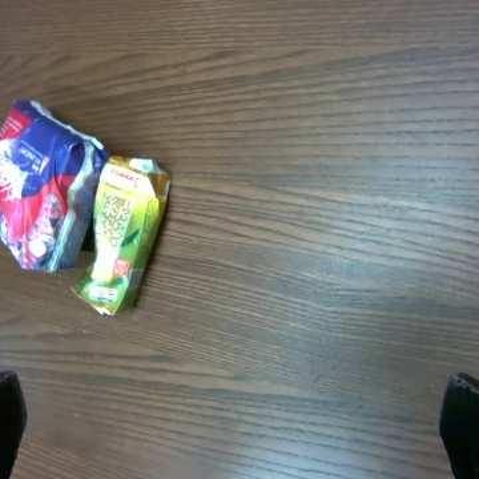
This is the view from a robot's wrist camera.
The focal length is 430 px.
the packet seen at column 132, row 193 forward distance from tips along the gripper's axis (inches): 11
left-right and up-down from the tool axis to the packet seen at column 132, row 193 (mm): left by 87, down by 51
